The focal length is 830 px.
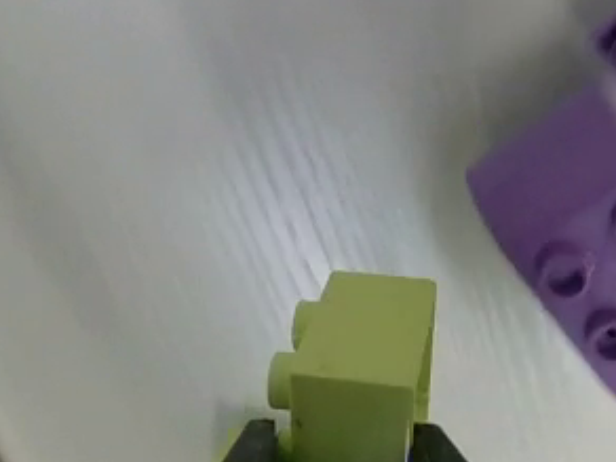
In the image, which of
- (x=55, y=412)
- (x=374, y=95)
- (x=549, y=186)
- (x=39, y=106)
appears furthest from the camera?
(x=55, y=412)

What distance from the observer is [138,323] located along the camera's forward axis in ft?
0.739

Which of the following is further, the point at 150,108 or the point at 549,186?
the point at 150,108

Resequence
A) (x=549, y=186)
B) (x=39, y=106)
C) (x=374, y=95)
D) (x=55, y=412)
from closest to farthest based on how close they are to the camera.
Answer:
1. (x=549, y=186)
2. (x=374, y=95)
3. (x=39, y=106)
4. (x=55, y=412)

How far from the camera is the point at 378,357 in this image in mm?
126

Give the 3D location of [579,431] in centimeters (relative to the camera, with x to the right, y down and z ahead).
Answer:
(6.9, 5.1, 20.3)

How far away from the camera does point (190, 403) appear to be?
0.230 meters

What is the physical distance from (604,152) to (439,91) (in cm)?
4.7

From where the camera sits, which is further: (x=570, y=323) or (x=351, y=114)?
(x=351, y=114)

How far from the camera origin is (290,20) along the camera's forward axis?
188mm

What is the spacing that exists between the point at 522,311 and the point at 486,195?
0.162ft

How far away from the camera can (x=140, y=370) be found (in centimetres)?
23.0

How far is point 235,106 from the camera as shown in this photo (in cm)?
19.8

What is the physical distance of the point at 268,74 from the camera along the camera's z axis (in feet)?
0.635

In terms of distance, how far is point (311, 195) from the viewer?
0.658 ft

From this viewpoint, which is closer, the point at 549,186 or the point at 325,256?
the point at 549,186

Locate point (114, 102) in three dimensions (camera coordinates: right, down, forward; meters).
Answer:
(-0.046, -0.030, 0.205)

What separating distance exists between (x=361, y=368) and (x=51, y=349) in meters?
0.138

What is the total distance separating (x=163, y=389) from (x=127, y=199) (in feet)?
0.180

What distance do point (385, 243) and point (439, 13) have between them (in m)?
0.054

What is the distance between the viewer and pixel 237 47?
0.634 ft

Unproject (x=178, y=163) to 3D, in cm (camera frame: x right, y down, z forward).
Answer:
(-3.1, -1.6, 20.6)
